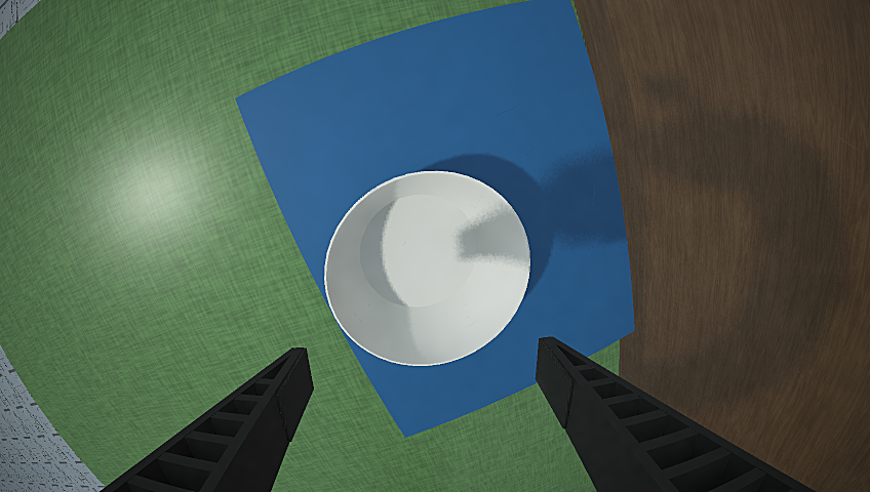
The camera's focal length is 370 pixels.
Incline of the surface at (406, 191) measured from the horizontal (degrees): 56°
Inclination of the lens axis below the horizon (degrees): 69°
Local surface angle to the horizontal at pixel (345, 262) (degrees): 61°
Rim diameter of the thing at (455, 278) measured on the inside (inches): 4.5 inches
